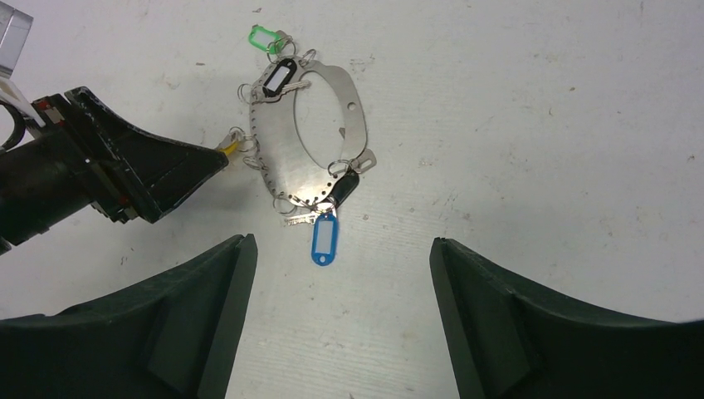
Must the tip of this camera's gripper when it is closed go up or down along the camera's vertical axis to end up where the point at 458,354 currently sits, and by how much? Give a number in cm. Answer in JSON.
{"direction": "down", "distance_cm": 3.2}

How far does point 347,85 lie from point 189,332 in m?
0.322

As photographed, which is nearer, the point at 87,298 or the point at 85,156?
the point at 85,156

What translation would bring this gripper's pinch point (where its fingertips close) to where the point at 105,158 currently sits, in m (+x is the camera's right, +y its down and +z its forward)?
(-0.161, -0.045, 0.090)

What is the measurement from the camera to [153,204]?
0.849ft

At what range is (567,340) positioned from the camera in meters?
0.059

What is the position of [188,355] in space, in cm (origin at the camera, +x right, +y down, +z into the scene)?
(-4.0, 3.9, 8.9)

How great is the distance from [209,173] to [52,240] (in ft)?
0.857

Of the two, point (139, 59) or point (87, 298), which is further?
point (139, 59)

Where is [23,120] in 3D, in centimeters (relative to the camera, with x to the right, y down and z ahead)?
(-21.4, -5.1, 23.4)

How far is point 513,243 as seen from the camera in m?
0.303

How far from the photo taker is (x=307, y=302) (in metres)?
0.330

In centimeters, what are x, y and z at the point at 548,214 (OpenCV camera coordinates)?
(16.8, 1.3, 30.2)

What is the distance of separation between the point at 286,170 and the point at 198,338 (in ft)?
0.912

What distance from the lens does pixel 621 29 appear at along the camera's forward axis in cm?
32.3

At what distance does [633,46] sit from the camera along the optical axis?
1.040ft

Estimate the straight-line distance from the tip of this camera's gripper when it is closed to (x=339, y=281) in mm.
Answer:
188

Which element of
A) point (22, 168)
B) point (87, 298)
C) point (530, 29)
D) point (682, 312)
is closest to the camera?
point (22, 168)

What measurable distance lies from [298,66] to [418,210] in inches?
8.01

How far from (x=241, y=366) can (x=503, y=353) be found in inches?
12.05

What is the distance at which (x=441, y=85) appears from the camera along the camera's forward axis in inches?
13.75

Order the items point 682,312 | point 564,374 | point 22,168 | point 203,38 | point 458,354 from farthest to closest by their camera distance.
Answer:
point 203,38
point 682,312
point 22,168
point 458,354
point 564,374

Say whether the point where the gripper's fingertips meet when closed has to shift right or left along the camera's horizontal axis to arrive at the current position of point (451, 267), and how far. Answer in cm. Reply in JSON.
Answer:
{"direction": "right", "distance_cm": 3.8}

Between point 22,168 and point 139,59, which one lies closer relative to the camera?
point 22,168

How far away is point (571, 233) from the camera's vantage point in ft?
0.967

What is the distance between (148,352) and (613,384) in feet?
0.269

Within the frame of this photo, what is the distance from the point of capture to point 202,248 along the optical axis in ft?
1.203
